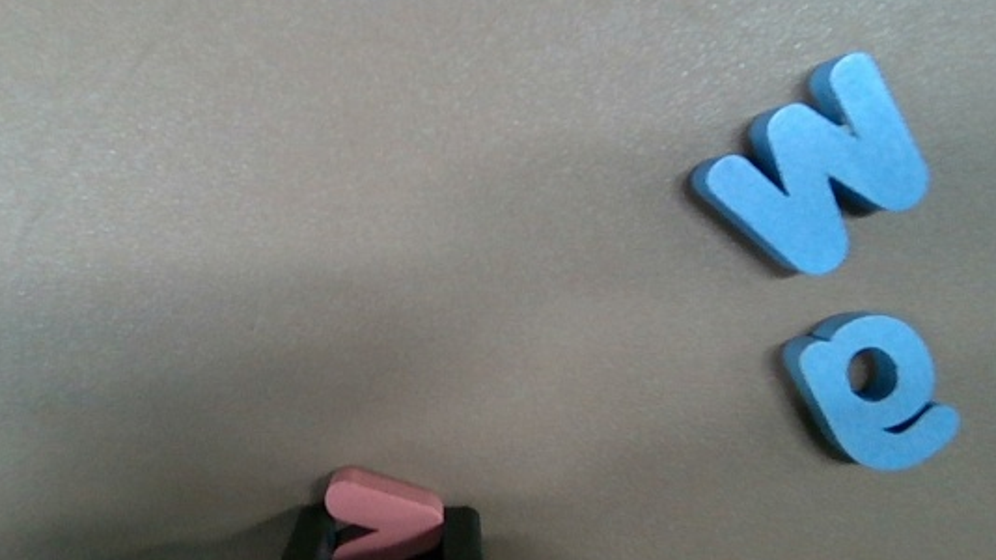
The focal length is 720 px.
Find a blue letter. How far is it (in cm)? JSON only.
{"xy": [857, 148], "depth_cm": 13.7}
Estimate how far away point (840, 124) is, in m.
0.139
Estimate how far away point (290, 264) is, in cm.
15.0
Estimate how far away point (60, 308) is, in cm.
15.3
